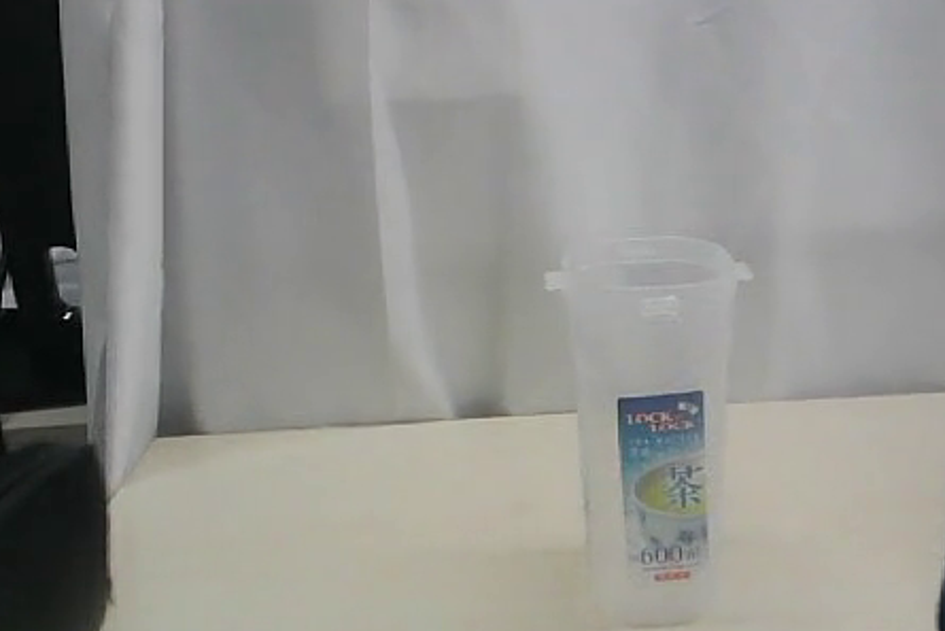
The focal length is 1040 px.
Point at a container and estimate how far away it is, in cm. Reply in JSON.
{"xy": [650, 300], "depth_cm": 43.3}
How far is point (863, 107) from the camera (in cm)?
65.7
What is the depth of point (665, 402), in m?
0.450
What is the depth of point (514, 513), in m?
0.593
